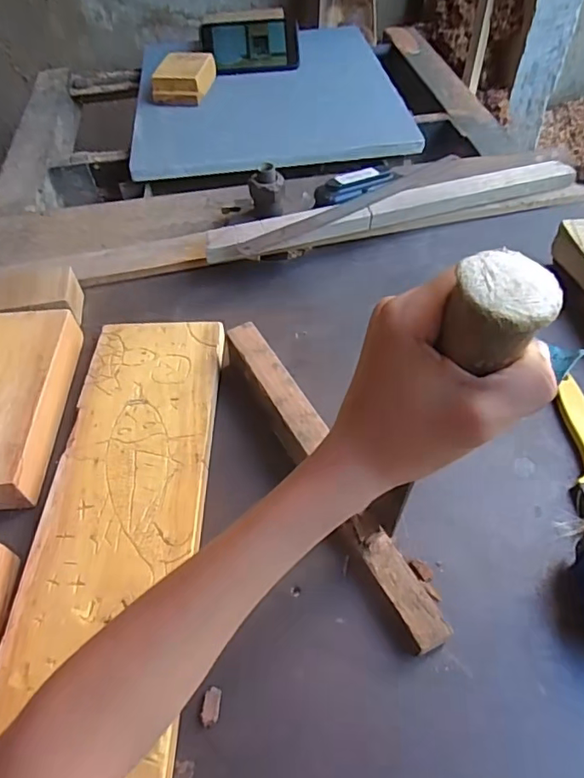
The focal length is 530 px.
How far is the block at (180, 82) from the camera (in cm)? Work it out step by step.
Opposite edges: (151, 79), (215, 79)
True span across the line of sight ~ 10.2 cm
Apparent span = 215 - 151 = 64 px
Distance from the camera = focal length * true span / apparent span = 530 * 10.2 / 64 = 84.5 cm
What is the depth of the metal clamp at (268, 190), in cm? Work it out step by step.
Opposite edges: (267, 162), (266, 218)
True span across the line of sight ~ 6.1 cm
Apparent span = sqrt((267 - 266)**2 + (218 - 162)**2) = 56 px
Distance from the camera = focal length * true span / apparent span = 530 * 6.1 / 56 = 57.7 cm
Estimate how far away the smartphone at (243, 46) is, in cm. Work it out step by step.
Opposite edges: (201, 49), (298, 43)
True span across the line of sight ~ 16.3 cm
Apparent span = sqrt((298 - 201)**2 + (49 - 43)**2) = 97 px
Distance from the camera = focal length * true span / apparent span = 530 * 16.3 / 97 = 89.1 cm
